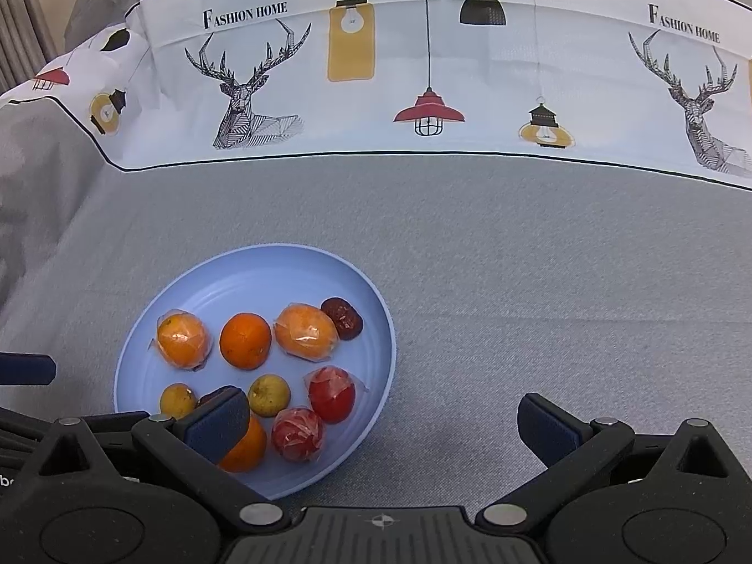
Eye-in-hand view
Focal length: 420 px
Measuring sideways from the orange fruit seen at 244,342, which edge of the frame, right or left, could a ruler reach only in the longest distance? Right
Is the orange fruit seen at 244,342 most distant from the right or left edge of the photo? Right
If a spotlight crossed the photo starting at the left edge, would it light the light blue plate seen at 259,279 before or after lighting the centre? Before
